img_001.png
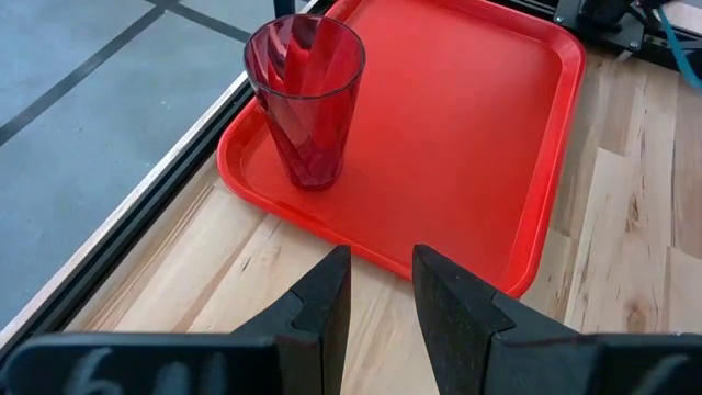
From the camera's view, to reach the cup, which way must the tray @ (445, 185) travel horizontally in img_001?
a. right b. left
b.
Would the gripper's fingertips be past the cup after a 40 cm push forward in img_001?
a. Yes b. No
a.
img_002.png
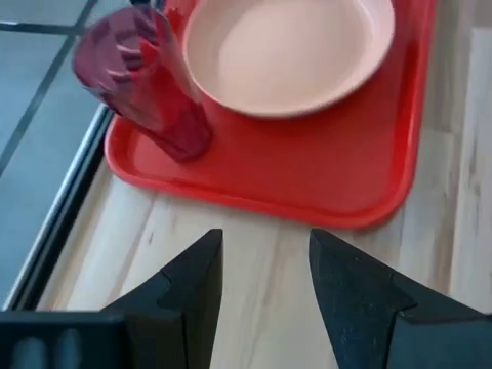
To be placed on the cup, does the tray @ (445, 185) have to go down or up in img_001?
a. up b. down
a.
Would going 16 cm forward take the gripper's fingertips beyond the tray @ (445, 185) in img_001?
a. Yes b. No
b.
